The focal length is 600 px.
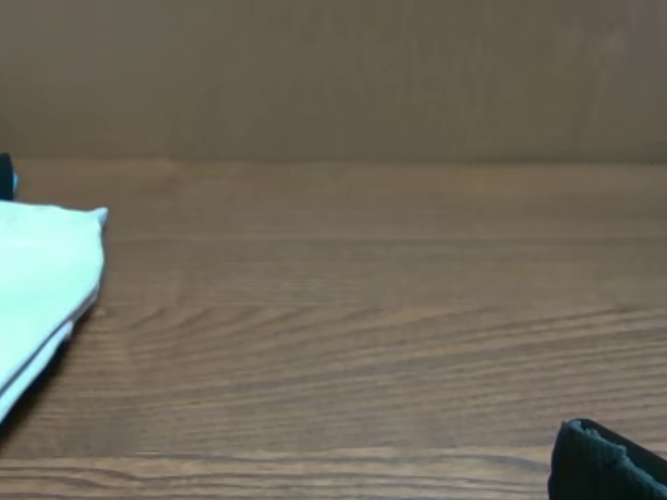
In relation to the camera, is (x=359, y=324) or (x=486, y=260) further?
(x=486, y=260)

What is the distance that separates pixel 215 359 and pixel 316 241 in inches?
6.17

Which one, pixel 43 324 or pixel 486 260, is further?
pixel 486 260

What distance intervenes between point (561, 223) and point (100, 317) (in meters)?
0.395

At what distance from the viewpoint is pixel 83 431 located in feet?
0.980

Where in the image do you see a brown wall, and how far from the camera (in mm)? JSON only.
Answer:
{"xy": [271, 26], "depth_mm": 536}

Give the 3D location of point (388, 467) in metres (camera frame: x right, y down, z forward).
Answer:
(0.026, 0.107, 0.302)

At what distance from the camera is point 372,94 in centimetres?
59.1

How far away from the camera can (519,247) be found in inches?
19.72

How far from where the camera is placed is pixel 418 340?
15.24 inches

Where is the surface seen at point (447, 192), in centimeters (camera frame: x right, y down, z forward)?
(10.6, -5.5, 58.0)

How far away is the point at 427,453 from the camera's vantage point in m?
0.312

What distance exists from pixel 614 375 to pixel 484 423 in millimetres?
100

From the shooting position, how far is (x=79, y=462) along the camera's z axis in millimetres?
282

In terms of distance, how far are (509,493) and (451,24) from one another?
0.423 metres

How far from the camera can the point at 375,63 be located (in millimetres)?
573

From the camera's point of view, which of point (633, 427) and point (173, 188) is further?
point (173, 188)

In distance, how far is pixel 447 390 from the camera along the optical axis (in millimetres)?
353
